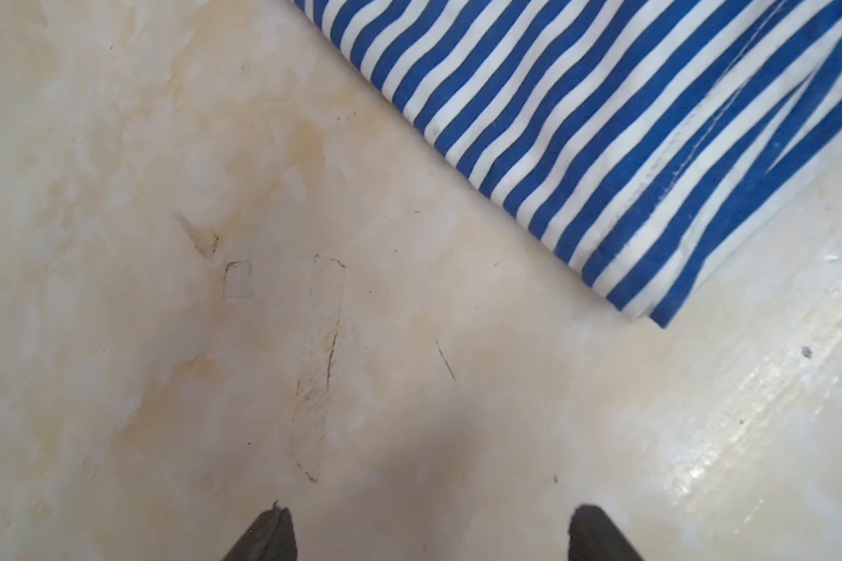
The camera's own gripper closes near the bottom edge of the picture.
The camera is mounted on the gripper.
Tell me which way, left or right, the TCP should go for the striped cloth at pixel [617, 12].

right

How far does the striped cloth at pixel [617, 12] lie from the point of view of this shot? (in m) Just the number.

0.132

For the tool to point directly at the striped cloth at pixel [617, 12], does it move up or down in the camera picture?

up

